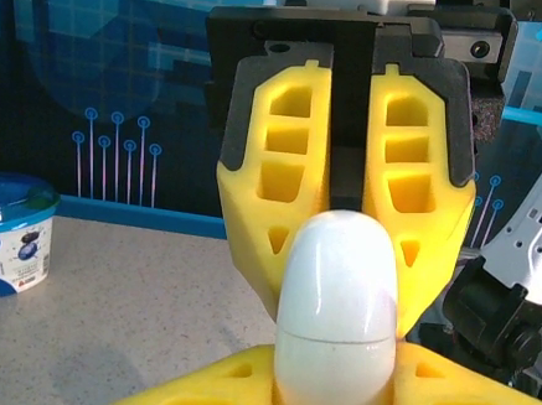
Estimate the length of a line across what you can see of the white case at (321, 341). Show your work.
Actual size ~ 1.9 cm
Opposite edges: (276, 339), (396, 346)
Apparent size = sqrt((396 - 276)**2 + (346 - 339)**2) = 120 px
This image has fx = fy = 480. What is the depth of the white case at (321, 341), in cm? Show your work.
Distance from the camera = focal length * actual size / apparent size = 480 * 1.9 / 120 = 7.6 cm
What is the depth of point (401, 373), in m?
0.076
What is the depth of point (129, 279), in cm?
57.5
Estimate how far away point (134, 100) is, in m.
0.678
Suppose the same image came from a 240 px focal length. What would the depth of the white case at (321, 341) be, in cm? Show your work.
Distance from the camera = focal length * actual size / apparent size = 240 * 1.9 / 120 = 3.8 cm
